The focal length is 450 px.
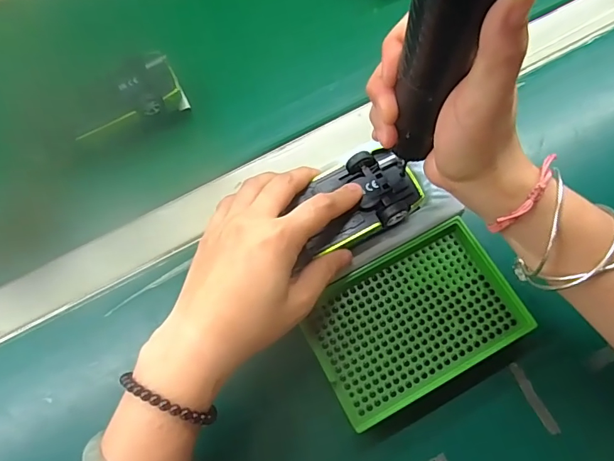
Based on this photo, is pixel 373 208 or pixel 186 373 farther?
pixel 373 208

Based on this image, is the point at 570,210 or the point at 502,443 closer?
the point at 570,210

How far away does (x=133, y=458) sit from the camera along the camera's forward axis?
8.86 inches

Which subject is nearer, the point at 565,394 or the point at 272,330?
the point at 272,330

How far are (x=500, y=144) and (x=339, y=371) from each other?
175mm

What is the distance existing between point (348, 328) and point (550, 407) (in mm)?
143

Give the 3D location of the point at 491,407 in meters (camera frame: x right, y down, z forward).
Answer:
(0.124, 0.119, 0.302)

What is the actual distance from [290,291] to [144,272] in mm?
144

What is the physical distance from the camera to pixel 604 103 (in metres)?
0.379

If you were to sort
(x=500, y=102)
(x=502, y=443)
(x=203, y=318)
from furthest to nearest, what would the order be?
(x=502, y=443)
(x=203, y=318)
(x=500, y=102)

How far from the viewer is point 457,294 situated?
12.43 inches

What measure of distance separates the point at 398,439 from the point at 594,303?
0.147 m

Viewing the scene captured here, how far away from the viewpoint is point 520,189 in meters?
0.235

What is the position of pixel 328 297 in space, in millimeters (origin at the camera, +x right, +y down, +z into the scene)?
(15, 48, 319)

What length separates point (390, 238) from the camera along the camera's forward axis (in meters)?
0.317

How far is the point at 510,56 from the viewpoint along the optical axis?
17.7cm

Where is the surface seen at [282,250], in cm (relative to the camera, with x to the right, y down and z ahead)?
(-1.3, 1.1, 25.0)

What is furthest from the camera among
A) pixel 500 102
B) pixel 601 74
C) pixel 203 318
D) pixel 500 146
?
pixel 601 74

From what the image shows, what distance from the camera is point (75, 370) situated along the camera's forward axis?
324 mm

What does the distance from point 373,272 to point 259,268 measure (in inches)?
4.18

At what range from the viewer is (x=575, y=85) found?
38.4 cm

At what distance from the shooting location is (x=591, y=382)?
301 mm

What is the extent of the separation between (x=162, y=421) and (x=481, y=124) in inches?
8.36
